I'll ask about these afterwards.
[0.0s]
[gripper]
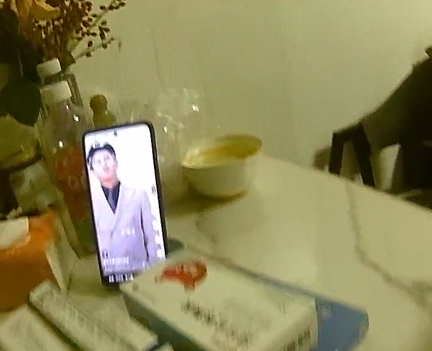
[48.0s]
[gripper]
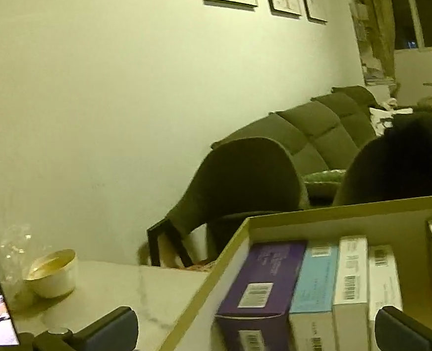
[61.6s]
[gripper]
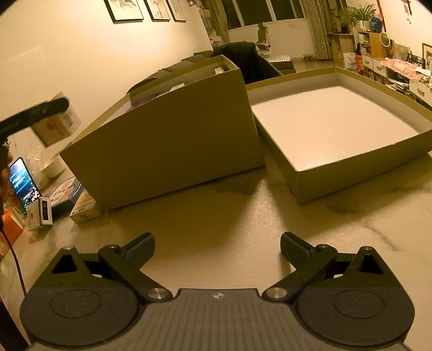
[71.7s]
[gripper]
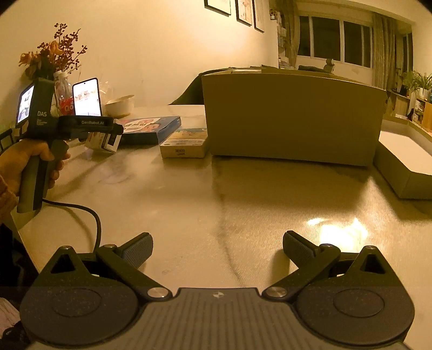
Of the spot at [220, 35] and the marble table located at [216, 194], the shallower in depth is the marble table located at [216, 194].
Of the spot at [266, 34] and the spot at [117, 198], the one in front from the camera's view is the spot at [117, 198].
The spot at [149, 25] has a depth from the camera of 80.5 cm.
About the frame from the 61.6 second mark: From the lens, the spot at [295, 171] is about 15.6 cm away.
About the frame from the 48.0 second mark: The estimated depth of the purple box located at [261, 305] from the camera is 31.9 cm.
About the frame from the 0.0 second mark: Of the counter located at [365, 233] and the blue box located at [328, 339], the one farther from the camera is the counter.
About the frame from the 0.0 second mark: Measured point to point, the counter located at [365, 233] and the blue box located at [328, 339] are 19.2 cm apart.
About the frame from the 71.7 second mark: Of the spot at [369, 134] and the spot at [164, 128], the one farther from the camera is the spot at [164, 128].
